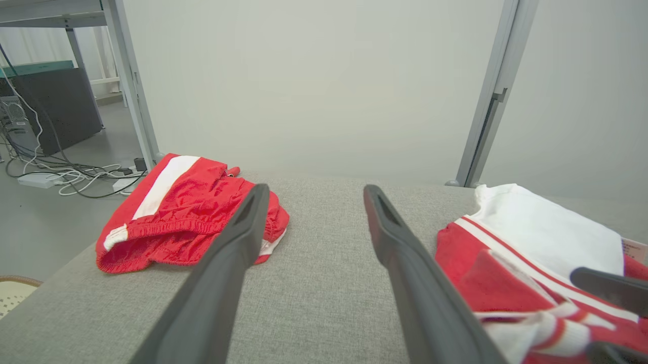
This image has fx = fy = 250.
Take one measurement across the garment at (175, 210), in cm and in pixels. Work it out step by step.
Actual span: about 19.3 cm
Edge pixels: (129, 271), (214, 161)
Span in pixels = sqrt((214 - 129)^2 + (271 - 161)^2) = 139 px
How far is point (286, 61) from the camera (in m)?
0.65
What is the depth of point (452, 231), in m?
0.28
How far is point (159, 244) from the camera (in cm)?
27.8
